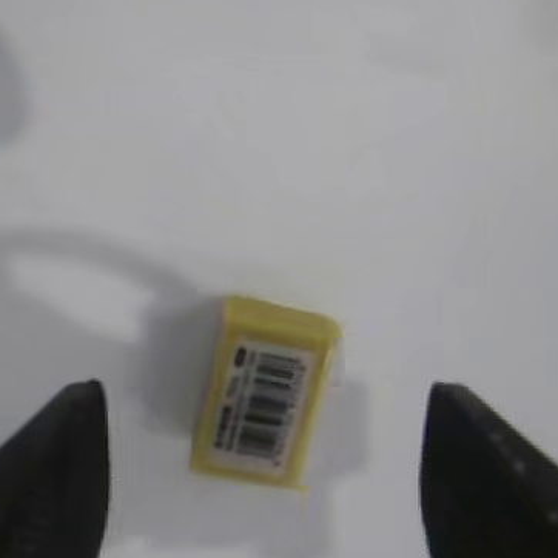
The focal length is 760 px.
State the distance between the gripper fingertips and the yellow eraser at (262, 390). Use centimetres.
2.1
